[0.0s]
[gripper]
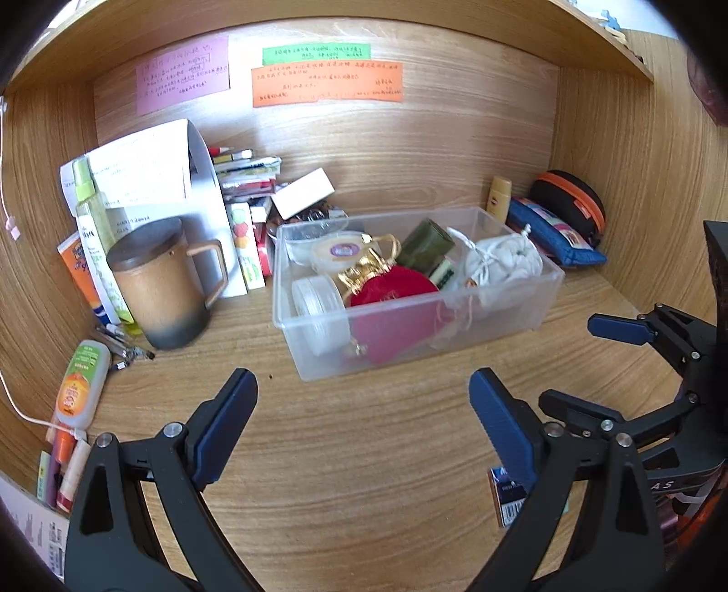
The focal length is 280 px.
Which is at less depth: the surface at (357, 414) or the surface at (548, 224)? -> Going with the surface at (357, 414).
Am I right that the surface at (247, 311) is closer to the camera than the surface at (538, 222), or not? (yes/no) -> yes
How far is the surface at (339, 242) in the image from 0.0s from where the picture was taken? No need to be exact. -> Somewhere near 11 in.
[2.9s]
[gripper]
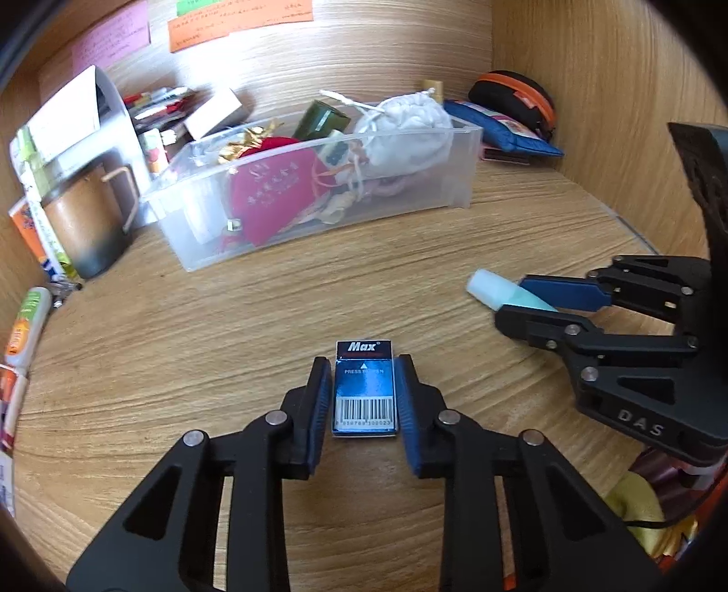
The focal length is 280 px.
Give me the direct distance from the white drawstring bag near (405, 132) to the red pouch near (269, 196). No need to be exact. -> Estimated: 4 in.
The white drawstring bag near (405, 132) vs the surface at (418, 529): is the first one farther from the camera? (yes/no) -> yes
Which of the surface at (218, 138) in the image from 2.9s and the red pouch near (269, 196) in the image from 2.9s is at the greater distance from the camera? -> The more distant is the surface at (218, 138) in the image from 2.9s.
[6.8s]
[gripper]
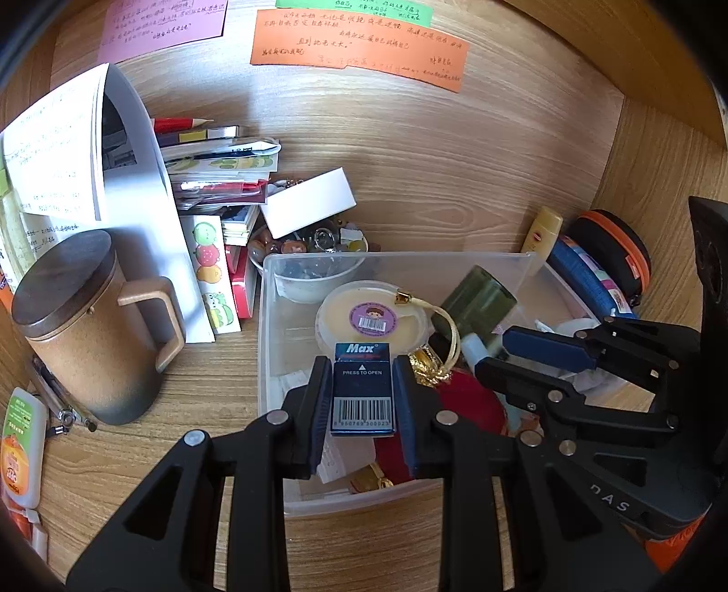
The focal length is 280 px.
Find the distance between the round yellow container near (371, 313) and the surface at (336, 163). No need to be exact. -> Estimated: 7 in.
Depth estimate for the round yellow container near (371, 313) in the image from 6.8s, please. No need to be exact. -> The round yellow container near (371, 313) in the image from 6.8s sits about 7 in away.
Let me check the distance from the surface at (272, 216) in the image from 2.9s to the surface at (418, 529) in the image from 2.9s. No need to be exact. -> ~8 in
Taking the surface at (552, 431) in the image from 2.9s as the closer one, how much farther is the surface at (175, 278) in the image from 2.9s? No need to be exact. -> The surface at (175, 278) in the image from 2.9s sits 3 in further back.
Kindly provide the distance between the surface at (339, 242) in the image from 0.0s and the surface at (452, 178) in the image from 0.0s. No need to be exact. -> Approximately 10 in.
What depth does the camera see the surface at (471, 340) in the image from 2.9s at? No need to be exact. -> Its depth is about 6 in.
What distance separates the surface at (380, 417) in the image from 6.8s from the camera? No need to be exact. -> It's about 4 in away.
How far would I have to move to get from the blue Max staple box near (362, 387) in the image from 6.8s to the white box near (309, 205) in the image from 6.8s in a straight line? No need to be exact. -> It's about 6 in.
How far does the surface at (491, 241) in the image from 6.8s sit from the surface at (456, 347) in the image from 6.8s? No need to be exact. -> It comes to 11 in.
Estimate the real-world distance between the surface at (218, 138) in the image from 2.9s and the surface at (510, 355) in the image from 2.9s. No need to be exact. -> Straight line: 13 in.
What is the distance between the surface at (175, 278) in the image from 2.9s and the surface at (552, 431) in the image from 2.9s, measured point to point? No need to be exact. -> approx 11 in
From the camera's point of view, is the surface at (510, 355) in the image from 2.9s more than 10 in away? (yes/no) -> no
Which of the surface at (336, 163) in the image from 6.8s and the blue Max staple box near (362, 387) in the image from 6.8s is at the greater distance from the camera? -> Looks like the surface at (336, 163) in the image from 6.8s.
